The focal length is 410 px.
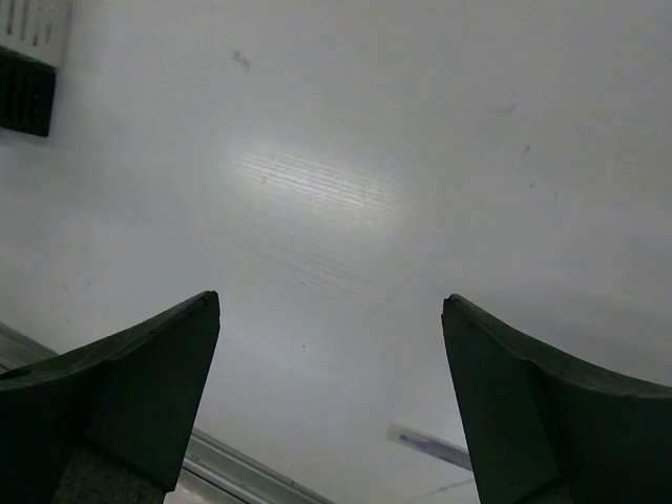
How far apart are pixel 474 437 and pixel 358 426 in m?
0.30

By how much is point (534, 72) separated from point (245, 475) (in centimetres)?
47.4

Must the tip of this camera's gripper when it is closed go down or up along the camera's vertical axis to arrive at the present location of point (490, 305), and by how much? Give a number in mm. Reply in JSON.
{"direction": "down", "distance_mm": 29}

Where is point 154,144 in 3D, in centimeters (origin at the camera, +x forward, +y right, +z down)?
(44.3, -20.6, -11.3)

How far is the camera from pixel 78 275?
0.48m

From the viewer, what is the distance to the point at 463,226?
1.169ft

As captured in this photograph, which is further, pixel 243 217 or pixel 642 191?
pixel 243 217

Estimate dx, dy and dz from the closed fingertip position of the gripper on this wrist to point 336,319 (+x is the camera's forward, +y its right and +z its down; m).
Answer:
(0.243, -0.002, 0.048)

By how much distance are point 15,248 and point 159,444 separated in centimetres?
55.0

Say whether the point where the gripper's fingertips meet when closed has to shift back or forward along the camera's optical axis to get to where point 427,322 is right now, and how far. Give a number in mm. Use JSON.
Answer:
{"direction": "forward", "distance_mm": 219}

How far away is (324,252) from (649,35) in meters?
0.31

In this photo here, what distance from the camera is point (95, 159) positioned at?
0.47 meters

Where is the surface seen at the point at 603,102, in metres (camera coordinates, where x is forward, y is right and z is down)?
(0.322, 0.204, -0.116)

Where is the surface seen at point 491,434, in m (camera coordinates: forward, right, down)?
(0.099, 0.036, 0.045)

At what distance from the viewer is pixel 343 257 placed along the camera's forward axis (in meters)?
0.39

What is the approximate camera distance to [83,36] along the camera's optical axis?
0.47 meters

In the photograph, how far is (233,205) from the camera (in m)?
0.42

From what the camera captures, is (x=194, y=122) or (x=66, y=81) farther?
(x=66, y=81)

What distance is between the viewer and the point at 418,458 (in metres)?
0.38

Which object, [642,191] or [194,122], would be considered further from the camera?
[194,122]

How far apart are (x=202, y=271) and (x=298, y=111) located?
0.628ft

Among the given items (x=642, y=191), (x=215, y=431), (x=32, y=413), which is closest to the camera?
(x=32, y=413)

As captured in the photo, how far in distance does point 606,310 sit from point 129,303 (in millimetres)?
473

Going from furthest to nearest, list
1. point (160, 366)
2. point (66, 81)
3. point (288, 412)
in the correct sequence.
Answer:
point (66, 81) → point (288, 412) → point (160, 366)

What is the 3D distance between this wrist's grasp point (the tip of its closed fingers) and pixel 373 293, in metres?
0.23

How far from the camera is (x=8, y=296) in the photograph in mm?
517

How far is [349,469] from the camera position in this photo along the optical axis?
1.298 ft
